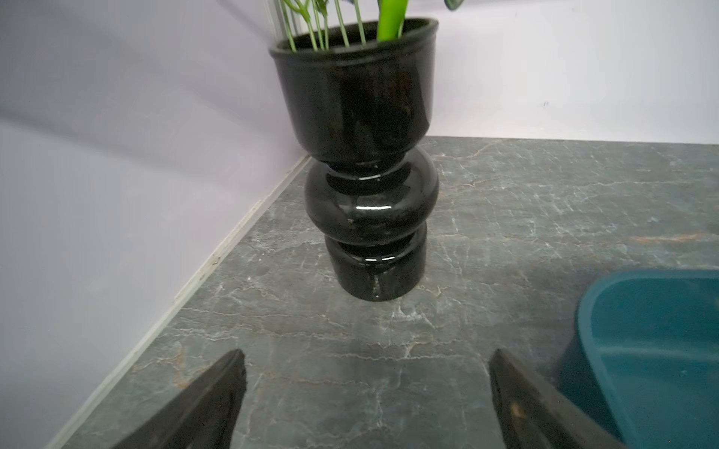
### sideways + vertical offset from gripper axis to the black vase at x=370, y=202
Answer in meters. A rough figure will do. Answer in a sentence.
The gripper should go 0.01 m to the right and 0.02 m up.

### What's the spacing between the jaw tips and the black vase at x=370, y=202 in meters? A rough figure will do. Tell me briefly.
0.10 m in a straight line.

